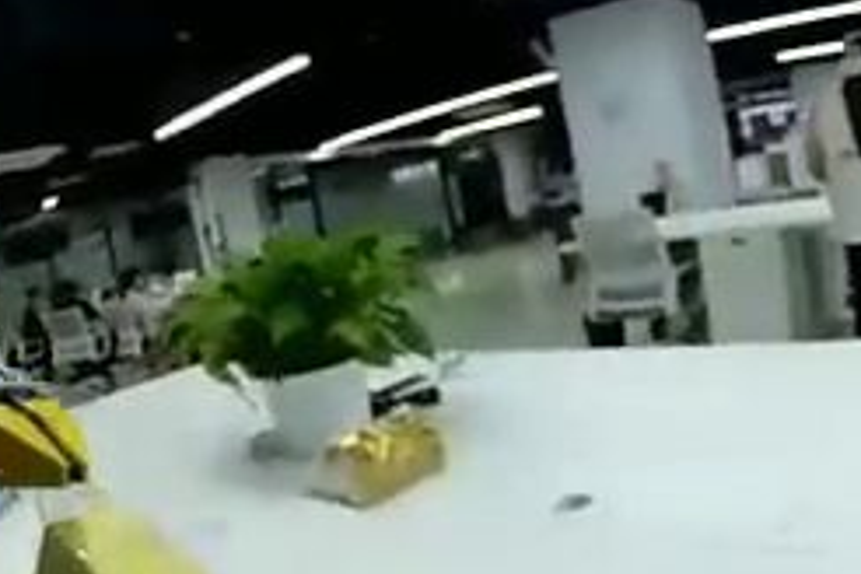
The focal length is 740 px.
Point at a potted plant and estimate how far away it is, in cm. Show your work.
Pixel: (316, 309)
Endpoints: (256, 380), (387, 235)
Span in pixels = sqrt((387 - 256)**2 + (380 - 235)**2) = 195 px
Real span ~ 26.9 cm
Distance = focal length * real span / span in pixels = 740 * 26.9 / 195 = 102.1 cm
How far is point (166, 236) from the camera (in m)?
5.716
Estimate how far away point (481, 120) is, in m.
5.887
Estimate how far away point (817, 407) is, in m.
0.806
